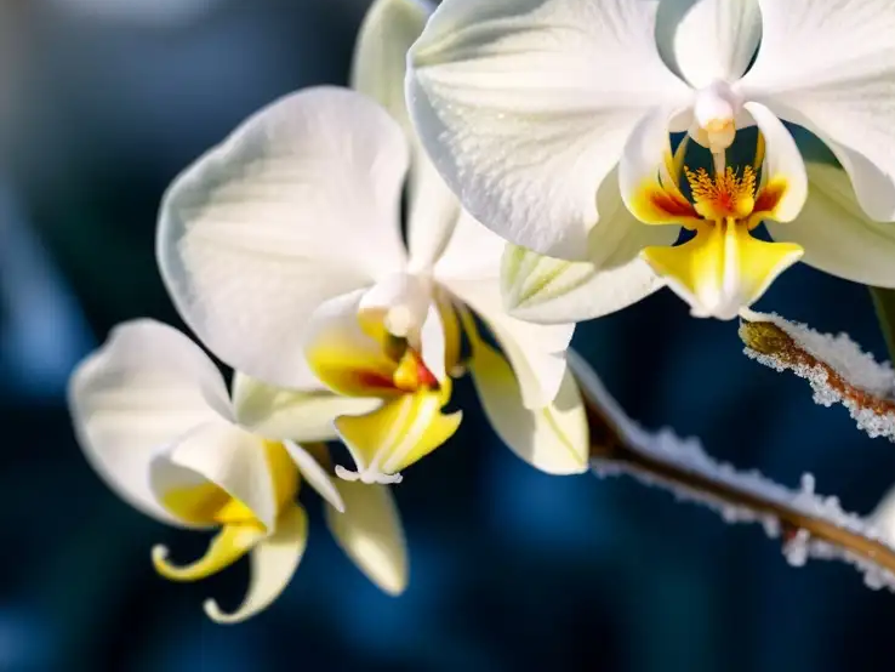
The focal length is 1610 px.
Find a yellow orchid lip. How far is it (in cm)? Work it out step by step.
Location: (398, 392)
Opposite edges: (374, 319), (399, 480)
Span in pixels = √((399 - 374)² + (480 - 319)²) = 163 px
Actual span ≈ 2.8 cm
Depth = focal length × actual span / span in pixels = 1610 × 2.8 / 163 = 27.7 cm
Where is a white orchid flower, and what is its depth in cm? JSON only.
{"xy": [680, 60], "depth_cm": 26.7}
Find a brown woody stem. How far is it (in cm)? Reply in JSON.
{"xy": [765, 507], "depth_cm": 27.9}
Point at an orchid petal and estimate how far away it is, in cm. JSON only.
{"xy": [543, 79], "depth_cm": 25.4}
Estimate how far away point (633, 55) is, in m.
0.261
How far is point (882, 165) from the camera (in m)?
0.248
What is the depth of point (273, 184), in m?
0.293
